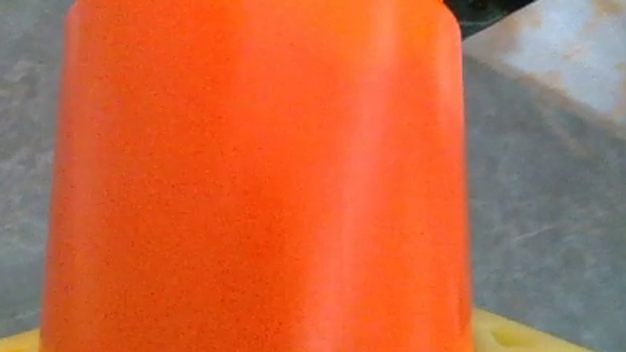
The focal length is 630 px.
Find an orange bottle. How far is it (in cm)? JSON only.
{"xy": [259, 298], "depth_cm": 5.8}
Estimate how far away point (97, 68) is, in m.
0.068
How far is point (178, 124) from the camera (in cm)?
6.1
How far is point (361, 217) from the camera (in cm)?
6.1
